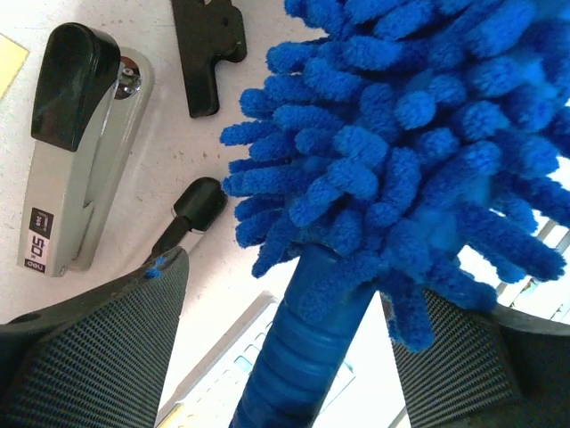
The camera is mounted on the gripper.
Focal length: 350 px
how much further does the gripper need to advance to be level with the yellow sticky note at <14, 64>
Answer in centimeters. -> roughly 14.1 centimeters
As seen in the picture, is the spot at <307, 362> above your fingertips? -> no
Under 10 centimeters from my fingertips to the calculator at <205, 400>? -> no
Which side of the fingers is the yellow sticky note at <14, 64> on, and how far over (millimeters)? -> left 177 millimeters
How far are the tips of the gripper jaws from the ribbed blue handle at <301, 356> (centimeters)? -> roughly 5.8 centimeters
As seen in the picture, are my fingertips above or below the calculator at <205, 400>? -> above
